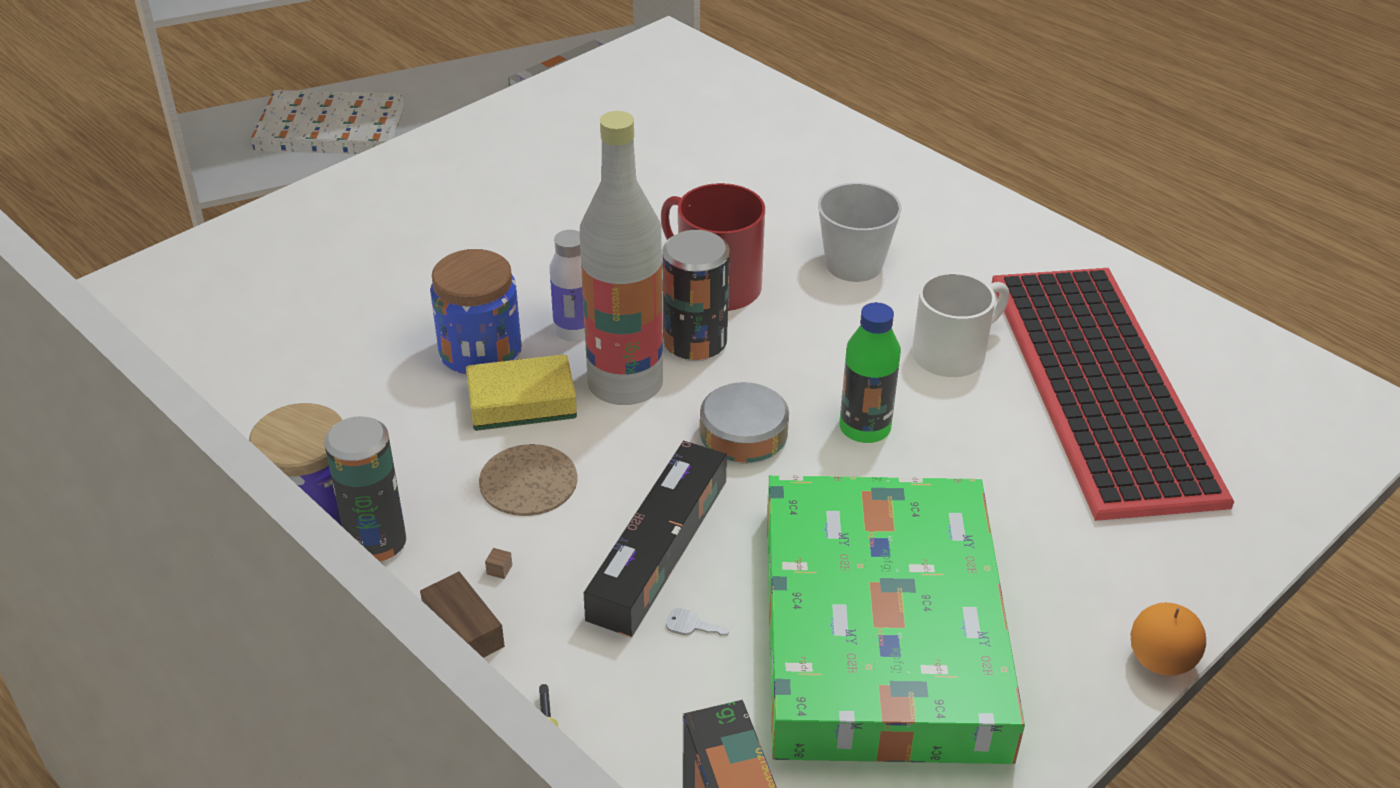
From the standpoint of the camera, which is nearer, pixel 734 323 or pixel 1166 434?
pixel 1166 434

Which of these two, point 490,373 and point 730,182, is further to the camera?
point 730,182

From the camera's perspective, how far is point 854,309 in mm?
1614

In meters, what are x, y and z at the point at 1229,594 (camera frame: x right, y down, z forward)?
(0.460, 0.174, 1.319)

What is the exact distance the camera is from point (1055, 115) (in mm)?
3219

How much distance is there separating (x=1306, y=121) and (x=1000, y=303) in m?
1.973

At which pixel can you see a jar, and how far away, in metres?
(475,309), 1.468 metres

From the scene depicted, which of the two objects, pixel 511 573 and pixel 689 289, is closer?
pixel 511 573

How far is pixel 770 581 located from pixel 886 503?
13.0cm

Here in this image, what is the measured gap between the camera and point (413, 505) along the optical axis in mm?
1391

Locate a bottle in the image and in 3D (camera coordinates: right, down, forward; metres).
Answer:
(621, 275), at (-0.072, -0.109, 1.391)

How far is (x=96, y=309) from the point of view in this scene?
0.822m

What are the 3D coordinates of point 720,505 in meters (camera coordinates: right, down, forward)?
(0.019, 0.102, 1.395)

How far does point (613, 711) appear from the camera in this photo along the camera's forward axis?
1.221m

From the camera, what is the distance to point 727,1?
141.47 inches

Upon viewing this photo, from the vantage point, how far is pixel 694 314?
1502mm

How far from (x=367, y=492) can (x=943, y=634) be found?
491mm

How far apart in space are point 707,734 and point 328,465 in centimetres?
49.9

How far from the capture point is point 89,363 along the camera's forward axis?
824mm
